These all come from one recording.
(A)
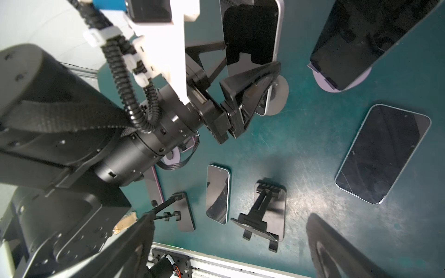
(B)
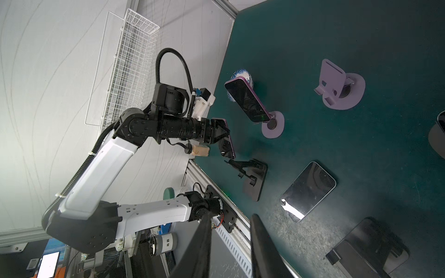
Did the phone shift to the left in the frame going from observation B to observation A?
yes
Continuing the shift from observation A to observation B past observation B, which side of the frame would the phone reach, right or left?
right
